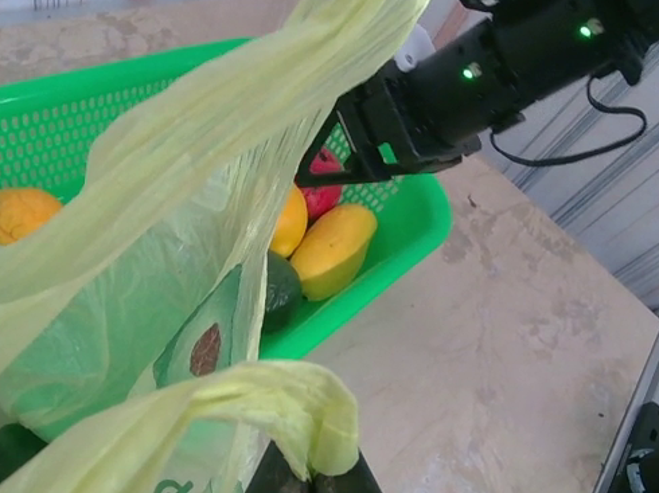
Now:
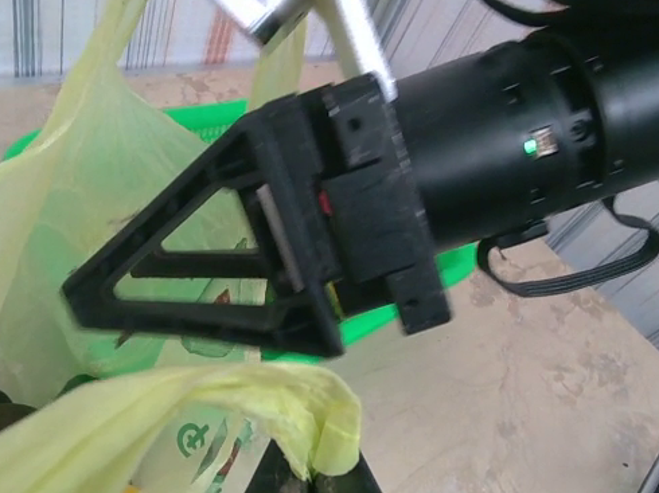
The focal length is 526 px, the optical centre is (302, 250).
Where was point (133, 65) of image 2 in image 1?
[43, 3]
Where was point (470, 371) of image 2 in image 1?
[446, 336]
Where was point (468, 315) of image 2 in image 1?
[441, 273]
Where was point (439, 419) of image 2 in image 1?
[417, 394]
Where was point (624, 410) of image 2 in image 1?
[598, 357]
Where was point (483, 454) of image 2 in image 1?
[464, 426]
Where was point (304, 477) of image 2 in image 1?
on the gripper
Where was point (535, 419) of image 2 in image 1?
[514, 380]
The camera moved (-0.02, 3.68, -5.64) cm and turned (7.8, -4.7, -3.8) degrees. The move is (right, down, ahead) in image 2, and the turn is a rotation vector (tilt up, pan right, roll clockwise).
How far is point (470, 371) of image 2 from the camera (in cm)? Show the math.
In image 1: (446, 336)
Lens distortion: small
Corrected for the turn = (446, 336) rotated by (-7.8, 4.7, 3.8) degrees = (491, 427)
Shift in y = 427 - 371 = 56 px
Pixels from centre = 427 - 250 = 177 px
Depth = (focal length * move down - pixels from centre * move ahead) / shift = (526 * 3.68 - 177 * (-5.64)) / 56 = (1935.68 - (-998.28)) / 56 = 2933.96 / 56 = 52.4 cm
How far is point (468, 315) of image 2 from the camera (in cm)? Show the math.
In image 1: (441, 273)
Lens distortion: small
Corrected for the turn = (441, 273) rotated by (-7.8, 4.7, 3.8) degrees = (487, 358)
Shift in y = 358 - 315 = 43 px
Pixels from centre = 358 - 250 = 108 px
Depth = (focal length * move down - pixels from centre * move ahead) / shift = (526 * 3.68 - 108 * (-5.64)) / 43 = (1935.68 - (-609.12)) / 43 = 2544.8 / 43 = 59.2 cm
